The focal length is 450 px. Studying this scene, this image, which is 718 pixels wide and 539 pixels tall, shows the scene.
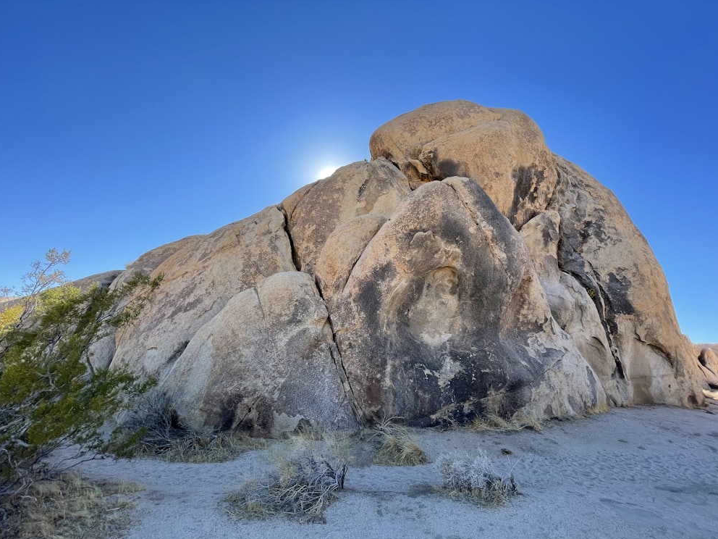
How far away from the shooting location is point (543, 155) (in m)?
12.9

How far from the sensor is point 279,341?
737cm

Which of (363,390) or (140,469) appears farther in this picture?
(363,390)

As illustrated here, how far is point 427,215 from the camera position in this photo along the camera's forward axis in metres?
7.94

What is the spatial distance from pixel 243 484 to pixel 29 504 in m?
1.72

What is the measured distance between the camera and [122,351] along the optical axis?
10.1 m

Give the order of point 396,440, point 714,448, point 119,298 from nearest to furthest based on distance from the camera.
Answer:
point 119,298 → point 396,440 → point 714,448

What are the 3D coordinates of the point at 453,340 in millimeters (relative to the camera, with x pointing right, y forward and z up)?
(1637, 7718, -1234)

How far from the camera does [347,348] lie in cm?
737

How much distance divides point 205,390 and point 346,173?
23.0 feet

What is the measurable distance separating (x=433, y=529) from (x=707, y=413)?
32.1 ft

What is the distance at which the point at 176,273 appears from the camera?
11141 millimetres

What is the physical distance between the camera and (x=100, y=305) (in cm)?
441

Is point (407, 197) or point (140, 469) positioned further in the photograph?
point (407, 197)

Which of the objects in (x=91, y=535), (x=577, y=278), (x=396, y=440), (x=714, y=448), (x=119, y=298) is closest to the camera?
(x=91, y=535)

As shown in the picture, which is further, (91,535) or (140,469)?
(140,469)

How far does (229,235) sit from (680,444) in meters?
10.2

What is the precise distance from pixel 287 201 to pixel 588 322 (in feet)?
26.8

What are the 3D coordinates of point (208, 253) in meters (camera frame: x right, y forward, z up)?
(-3.77, 11.17, 0.39)

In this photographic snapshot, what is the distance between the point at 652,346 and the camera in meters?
11.2

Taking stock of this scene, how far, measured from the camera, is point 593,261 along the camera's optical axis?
39.2 feet

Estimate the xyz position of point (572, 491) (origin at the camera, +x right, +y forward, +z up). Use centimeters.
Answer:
(226, 472, -235)

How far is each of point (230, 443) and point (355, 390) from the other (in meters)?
2.02
